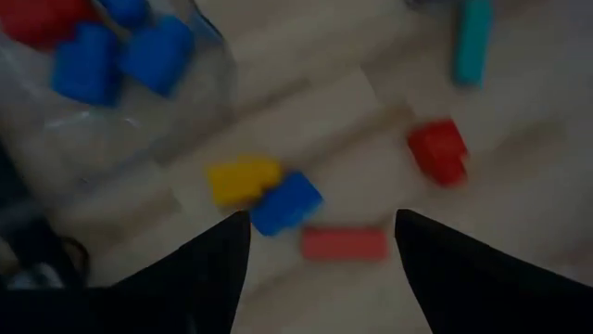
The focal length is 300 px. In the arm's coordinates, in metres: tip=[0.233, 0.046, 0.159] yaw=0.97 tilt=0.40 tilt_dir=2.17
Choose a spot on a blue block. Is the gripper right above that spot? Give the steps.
Blue block: pixel (287, 205)
Where the gripper would land: (286, 196)
Offset right in the image ≈ 0.000 m
Offset up in the image ≈ -0.007 m
Image right, in the arm's axes = (cos(yaw), sin(yaw)) = (cos(0.97), sin(0.97)) = (0.565, 0.825)
Image up, in the arm's axes = (-sin(yaw), cos(yaw)) = (-0.825, 0.565)
Move = offset right × image right + offset up × image up = 0.000 × (0.565, 0.825) + (-0.007) × (-0.825, 0.565) = (0.006, -0.004) m
Goal = tip + move = (0.233, 0.046) + (0.006, -0.004) = (0.239, 0.042) m
Length of the move = √(0.006² + (-0.004)²) = 0.007 m
Lined up (within 0.02 m)? 0.007 < 0.02, so yes
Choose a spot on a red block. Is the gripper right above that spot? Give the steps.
Red block: pixel (330, 244)
Where the gripper would land: (286, 196)
Offset right in the image ≈ 0.039 m
Offset up in the image ≈ -0.043 m
Image right, in the arm's axes = (cos(yaw), sin(yaw)) = (cos(0.97), sin(0.97)) = (0.565, 0.825)
Image up, in the arm's axes = (-sin(yaw), cos(yaw)) = (-0.825, 0.565)
Move = offset right × image right + offset up × image up = 0.039 × (0.565, 0.825) + (-0.043) × (-0.825, 0.565) = (0.058, 0.008) m
Goal = tip + move = (0.233, 0.046) + (0.058, 0.008) = (0.291, 0.054) m
Length of the move = √(0.058² + 0.008²) = 0.059 m
Lined up (within 0.02 m)? 0.059 ≥ 0.02, so no
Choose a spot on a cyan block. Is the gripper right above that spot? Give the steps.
Cyan block: pixel (476, 15)
Where the gripper would land: (286, 196)
Offset right in the image ≈ 0.176 m
Offset up in the image ≈ 0.164 m
Image right, in the arm's axes = (cos(yaw), sin(yaw)) = (cos(0.97), sin(0.97)) = (0.565, 0.825)
Image up, in the arm's axes = (-sin(yaw), cos(yaw)) = (-0.825, 0.565)
Move = offset right × image right + offset up × image up = 0.176 × (0.565, 0.825) + 0.164 × (-0.825, 0.565) = (-0.036, 0.238) m
Goal = tip + move = (0.233, 0.046) + (-0.036, 0.238) = (0.197, 0.284) m
Length of the move = √((-0.036)² + 0.238²) = 0.241 m
Lined up (within 0.02 m)? 0.241 ≥ 0.02, so no
